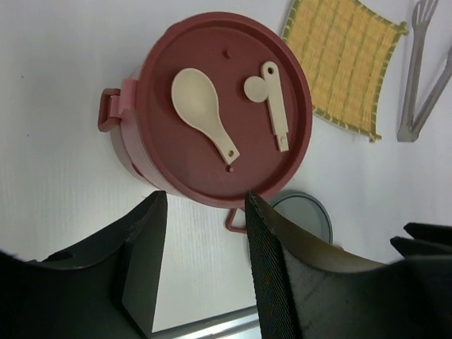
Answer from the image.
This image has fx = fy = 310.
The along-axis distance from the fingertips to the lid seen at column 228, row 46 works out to 13.7 centimeters.
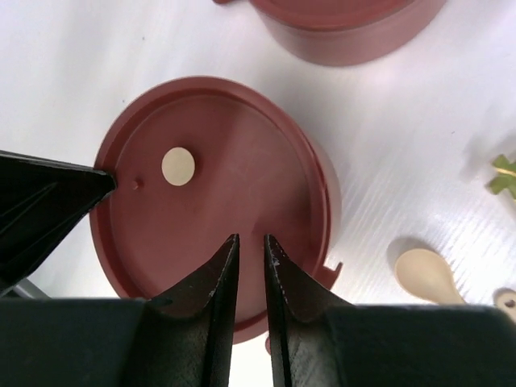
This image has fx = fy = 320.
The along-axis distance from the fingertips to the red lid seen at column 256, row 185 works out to 3.1 centimeters.
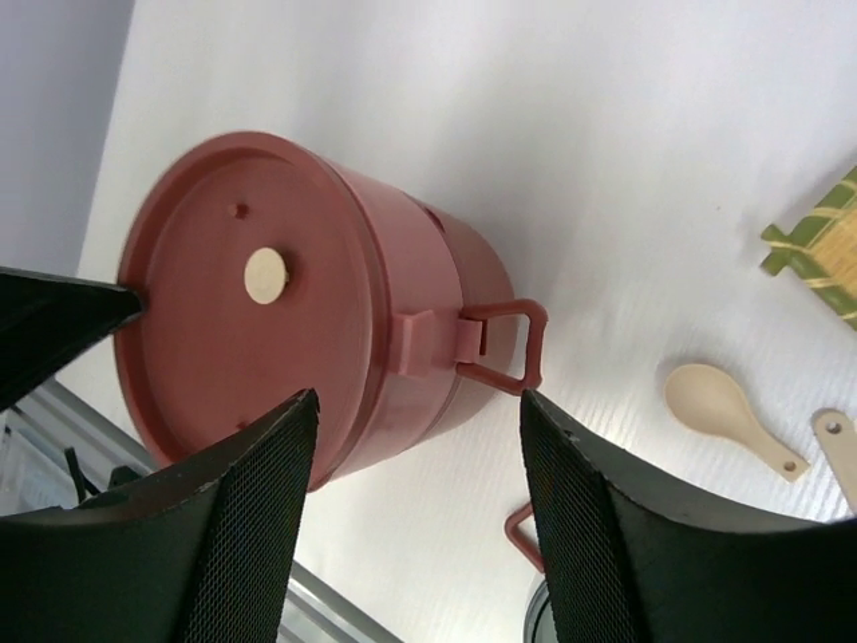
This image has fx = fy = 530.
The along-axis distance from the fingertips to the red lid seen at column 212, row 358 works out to 4.8 centimeters.
